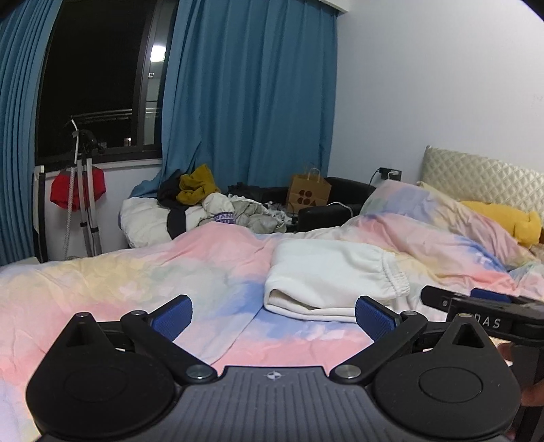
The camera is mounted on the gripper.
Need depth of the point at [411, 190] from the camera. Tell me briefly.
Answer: Close to 1.13m.
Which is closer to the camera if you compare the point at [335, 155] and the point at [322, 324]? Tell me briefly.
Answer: It looks like the point at [322, 324] is nearer.
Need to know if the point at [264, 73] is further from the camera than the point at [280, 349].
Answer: yes
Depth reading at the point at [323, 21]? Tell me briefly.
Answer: Roughly 1.75m from the viewpoint.
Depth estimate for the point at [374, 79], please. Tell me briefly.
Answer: Somewhere near 1.66m.
